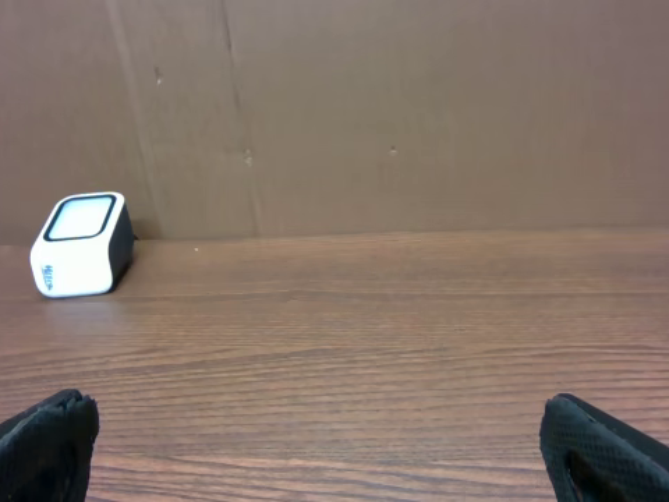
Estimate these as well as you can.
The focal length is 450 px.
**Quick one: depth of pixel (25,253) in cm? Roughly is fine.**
65

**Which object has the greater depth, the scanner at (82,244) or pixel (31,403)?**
scanner at (82,244)

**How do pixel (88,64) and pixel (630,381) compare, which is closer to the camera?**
pixel (630,381)

